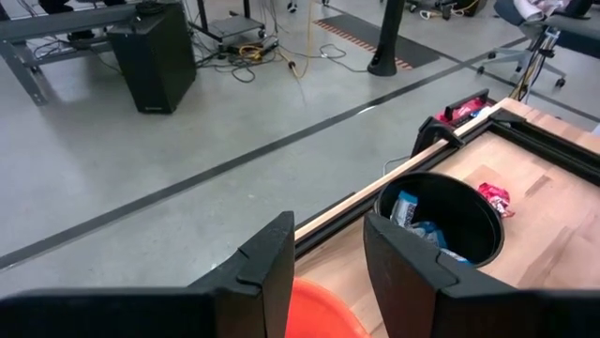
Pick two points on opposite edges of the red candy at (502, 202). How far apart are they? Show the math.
Actual span: about 6.6 cm
Endpoints: (485, 183), (513, 213)
Apparent span = sqrt((513 - 485)^2 + (213 - 183)^2) = 41 px
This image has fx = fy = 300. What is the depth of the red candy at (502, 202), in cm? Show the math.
Distance from the camera = focal length * actual span / apparent span = 300 * 6.6 / 41 = 48.3 cm
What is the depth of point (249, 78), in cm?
253.2
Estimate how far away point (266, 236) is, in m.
0.08
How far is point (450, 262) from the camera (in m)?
0.07
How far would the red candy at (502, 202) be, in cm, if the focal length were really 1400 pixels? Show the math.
Distance from the camera = focal length * actual span / apparent span = 1400 * 6.6 / 41 = 225.4 cm
